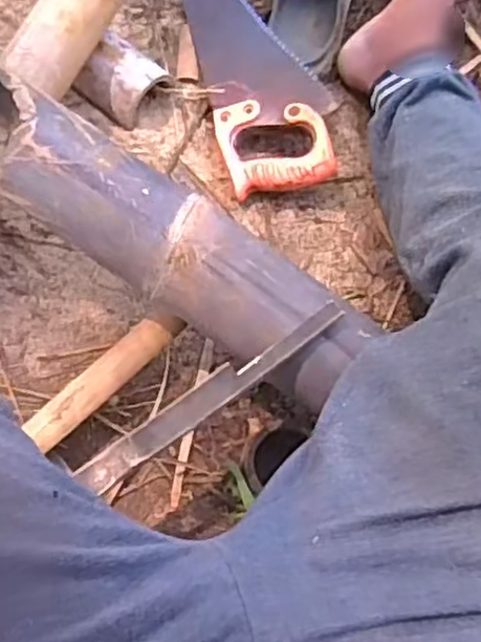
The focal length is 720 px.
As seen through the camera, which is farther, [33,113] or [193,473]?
[193,473]

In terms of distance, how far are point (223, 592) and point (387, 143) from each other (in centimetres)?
47.2

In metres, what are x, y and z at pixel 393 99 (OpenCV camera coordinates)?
(0.153, -0.223, 0.736)

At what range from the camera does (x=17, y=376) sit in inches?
28.23

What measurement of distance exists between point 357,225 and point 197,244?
24.4 cm

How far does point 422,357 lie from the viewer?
523 mm

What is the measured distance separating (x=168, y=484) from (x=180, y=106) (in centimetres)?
42.3

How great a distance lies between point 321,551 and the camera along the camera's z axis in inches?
17.85

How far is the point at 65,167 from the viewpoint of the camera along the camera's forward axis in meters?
0.60

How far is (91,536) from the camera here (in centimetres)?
38.7

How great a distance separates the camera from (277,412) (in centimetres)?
71.7

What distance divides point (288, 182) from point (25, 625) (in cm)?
53.7

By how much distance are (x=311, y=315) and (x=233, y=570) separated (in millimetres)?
229

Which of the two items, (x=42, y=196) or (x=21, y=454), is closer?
(x=21, y=454)

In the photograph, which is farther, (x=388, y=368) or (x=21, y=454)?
(x=388, y=368)

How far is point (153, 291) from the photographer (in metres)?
0.62

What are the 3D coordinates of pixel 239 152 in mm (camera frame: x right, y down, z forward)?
(-2, -187, 802)

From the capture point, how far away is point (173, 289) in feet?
1.99

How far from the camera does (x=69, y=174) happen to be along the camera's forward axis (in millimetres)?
599

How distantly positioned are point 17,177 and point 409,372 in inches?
14.20

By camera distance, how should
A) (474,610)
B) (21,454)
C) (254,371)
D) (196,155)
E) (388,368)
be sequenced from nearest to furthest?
(21,454) → (474,610) → (388,368) → (254,371) → (196,155)

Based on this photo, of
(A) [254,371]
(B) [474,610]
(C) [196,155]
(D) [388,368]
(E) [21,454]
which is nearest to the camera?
(E) [21,454]

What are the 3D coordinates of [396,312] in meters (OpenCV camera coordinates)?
(0.158, -0.009, 0.748)
